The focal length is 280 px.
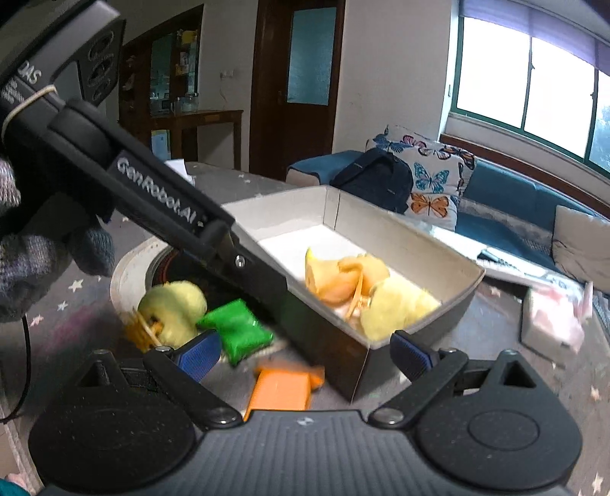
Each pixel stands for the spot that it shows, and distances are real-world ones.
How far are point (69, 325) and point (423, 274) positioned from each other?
418mm

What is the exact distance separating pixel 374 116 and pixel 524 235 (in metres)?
1.250

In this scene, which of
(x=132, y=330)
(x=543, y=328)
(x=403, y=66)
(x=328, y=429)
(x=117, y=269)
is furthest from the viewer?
(x=403, y=66)

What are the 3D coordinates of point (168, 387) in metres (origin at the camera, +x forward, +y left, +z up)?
(0.064, 0.037, -0.033)

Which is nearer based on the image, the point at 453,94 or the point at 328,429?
the point at 328,429

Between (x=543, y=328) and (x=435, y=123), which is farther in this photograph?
(x=435, y=123)

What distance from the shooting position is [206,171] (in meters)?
0.719

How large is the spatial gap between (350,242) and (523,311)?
0.275 m

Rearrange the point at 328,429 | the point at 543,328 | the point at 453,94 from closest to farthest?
the point at 328,429, the point at 543,328, the point at 453,94

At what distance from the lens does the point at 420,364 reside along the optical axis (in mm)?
94

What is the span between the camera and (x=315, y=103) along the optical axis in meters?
2.096

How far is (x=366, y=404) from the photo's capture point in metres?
0.200

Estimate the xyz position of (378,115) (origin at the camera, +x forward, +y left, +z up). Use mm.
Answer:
(1691, -492, 1011)

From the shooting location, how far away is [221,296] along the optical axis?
12.01 inches

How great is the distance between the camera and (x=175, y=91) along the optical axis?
8.551 ft

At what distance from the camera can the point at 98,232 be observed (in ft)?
0.333

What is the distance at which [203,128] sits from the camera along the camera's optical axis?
2.519 meters

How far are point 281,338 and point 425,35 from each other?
2.016m

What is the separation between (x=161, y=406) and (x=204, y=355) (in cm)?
5.3

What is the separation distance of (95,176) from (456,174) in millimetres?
1607

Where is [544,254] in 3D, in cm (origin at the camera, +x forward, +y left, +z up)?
(118.9, -136.7, 5.5)

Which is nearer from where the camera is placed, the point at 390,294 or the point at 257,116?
the point at 390,294

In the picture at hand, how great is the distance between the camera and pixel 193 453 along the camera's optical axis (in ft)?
0.141
